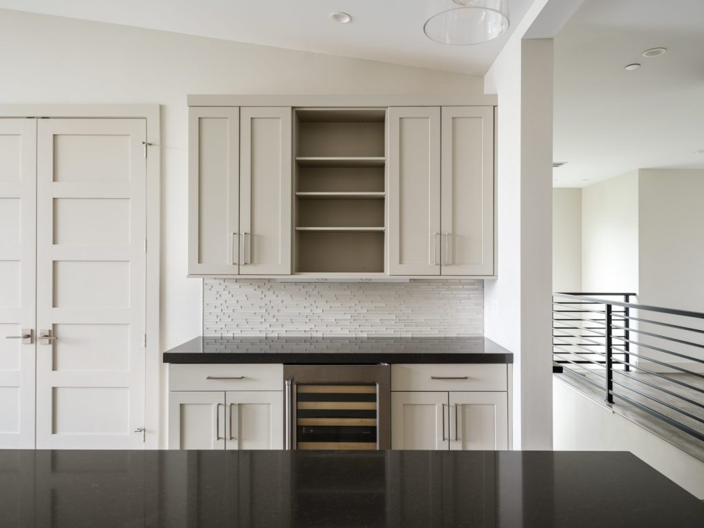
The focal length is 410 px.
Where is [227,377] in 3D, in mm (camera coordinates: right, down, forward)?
(-682, 622, 2262)

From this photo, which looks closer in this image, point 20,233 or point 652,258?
point 20,233

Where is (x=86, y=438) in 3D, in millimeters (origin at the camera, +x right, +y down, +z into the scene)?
(-1733, 1141, 2697)

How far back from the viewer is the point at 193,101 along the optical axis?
8.28 feet

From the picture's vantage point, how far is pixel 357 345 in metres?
2.51

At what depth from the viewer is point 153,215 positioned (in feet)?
9.10

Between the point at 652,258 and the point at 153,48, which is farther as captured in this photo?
the point at 652,258

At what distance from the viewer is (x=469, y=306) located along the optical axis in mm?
2850

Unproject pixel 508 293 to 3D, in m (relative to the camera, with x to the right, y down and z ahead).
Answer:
(0.88, 0.17, 2.33)

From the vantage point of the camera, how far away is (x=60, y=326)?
2.74 metres

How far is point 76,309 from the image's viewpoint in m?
2.74

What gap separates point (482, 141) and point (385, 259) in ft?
3.04

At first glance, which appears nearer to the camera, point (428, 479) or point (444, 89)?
point (428, 479)

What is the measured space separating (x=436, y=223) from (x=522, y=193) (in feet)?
1.77

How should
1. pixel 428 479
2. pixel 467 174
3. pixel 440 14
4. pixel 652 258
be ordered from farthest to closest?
pixel 652 258 > pixel 467 174 > pixel 440 14 > pixel 428 479

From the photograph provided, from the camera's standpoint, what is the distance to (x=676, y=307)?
5684 mm

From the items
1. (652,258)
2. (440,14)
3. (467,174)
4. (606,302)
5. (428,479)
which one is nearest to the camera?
(428,479)

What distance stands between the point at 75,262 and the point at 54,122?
945 mm

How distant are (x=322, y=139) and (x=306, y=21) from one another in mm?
715

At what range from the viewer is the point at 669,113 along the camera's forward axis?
3.75m

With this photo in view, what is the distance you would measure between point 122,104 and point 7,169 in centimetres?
86

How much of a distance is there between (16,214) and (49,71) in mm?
988

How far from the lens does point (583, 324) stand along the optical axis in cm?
709
